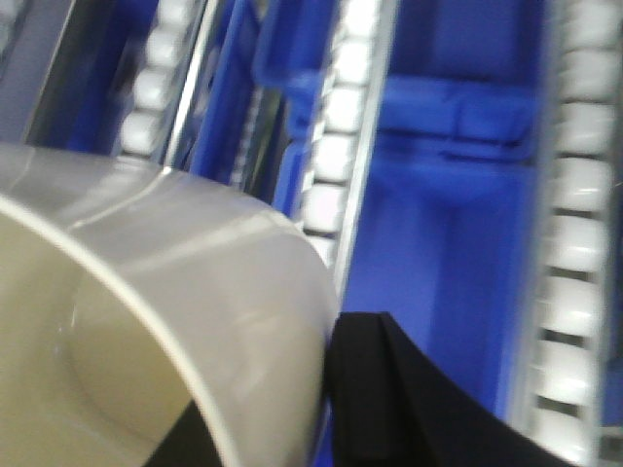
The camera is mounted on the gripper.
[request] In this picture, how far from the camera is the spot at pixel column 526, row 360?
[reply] 11 in
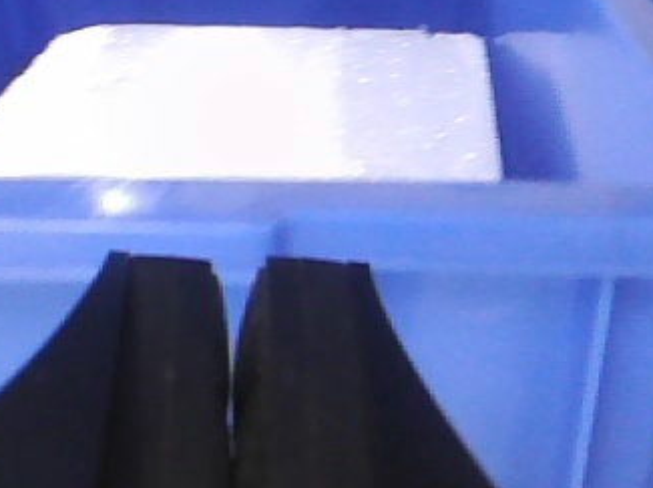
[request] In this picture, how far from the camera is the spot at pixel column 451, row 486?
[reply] 3 in
